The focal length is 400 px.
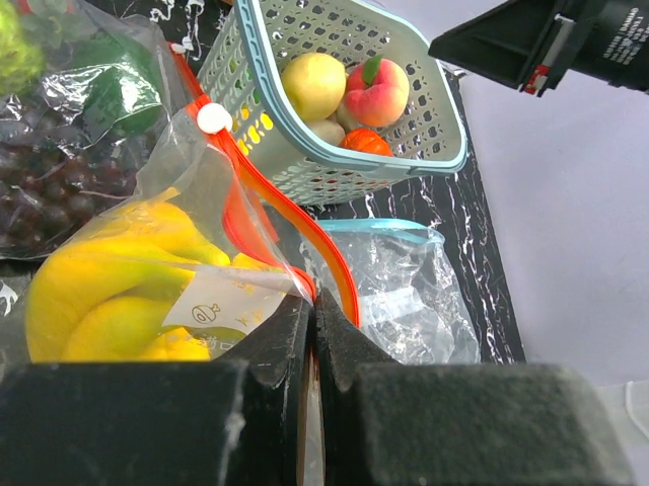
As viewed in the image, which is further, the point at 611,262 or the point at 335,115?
the point at 611,262

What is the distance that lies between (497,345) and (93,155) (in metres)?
0.71

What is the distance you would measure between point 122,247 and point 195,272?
0.03m

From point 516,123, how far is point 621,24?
0.71 meters

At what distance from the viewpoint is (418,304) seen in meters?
0.59

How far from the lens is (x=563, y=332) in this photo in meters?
0.78

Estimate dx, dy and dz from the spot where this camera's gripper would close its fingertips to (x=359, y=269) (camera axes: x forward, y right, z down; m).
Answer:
(0.393, 0.060, 0.014)

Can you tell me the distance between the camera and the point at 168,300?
5.73 inches

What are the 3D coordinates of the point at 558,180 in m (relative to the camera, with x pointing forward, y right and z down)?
(0.813, 0.498, -0.135)

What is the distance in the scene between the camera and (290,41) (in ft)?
1.53

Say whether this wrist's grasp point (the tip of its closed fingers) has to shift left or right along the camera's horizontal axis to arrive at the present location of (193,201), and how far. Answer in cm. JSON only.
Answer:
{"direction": "left", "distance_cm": 5.3}

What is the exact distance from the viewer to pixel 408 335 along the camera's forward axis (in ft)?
1.86

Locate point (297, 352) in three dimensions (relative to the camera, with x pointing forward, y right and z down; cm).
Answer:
(8.8, -0.4, 2.4)

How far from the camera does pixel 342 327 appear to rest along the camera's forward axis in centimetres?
10.4

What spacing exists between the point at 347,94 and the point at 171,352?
422mm

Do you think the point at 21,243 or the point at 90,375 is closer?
the point at 90,375

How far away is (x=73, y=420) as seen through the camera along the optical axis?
3.1cm

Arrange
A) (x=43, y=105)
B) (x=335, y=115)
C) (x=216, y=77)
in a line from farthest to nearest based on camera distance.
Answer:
(x=335, y=115) > (x=216, y=77) > (x=43, y=105)

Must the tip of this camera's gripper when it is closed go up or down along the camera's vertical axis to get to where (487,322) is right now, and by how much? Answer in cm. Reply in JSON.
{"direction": "down", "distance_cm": 12.1}

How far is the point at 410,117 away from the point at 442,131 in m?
0.05

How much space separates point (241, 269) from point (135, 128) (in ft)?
0.69

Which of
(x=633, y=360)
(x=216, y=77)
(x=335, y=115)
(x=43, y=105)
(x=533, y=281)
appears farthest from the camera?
(x=533, y=281)

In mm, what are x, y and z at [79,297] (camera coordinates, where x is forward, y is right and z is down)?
(148, -89, 19)

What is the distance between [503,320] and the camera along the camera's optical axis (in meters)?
0.77

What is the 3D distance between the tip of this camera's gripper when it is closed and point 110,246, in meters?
0.08

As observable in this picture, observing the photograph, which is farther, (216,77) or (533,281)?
(533,281)

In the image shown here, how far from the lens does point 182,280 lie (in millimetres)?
145
